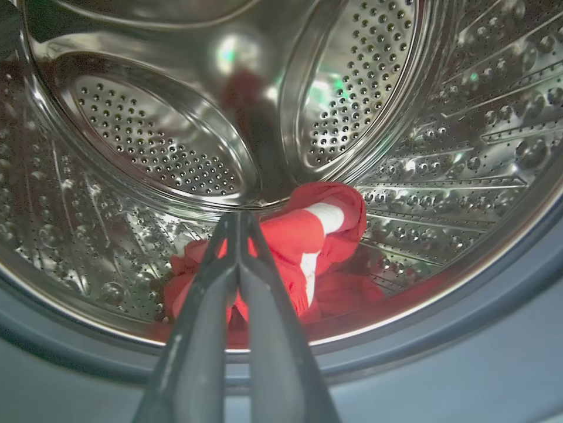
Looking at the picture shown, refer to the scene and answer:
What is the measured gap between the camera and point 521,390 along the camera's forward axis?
170mm

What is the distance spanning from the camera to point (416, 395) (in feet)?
0.656

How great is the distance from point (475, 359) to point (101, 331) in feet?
0.779

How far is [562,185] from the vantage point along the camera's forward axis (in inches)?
7.58

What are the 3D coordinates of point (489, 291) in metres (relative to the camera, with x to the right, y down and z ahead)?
(0.138, 0.053, 0.208)

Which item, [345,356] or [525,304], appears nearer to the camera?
[525,304]

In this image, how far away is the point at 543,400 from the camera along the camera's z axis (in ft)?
0.529

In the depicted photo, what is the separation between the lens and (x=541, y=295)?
18.4 centimetres

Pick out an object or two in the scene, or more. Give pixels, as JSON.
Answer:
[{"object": "red clothes", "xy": [314, 247]}]

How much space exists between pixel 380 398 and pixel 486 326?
8.4cm

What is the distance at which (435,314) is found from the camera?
0.226 m

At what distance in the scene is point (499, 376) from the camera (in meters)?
0.181

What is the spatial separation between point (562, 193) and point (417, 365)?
0.470 feet

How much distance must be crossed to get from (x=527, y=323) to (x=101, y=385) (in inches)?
9.91

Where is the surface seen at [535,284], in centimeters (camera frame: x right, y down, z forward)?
(15.3, 4.4, 18.9)

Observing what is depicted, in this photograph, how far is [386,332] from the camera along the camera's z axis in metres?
0.235
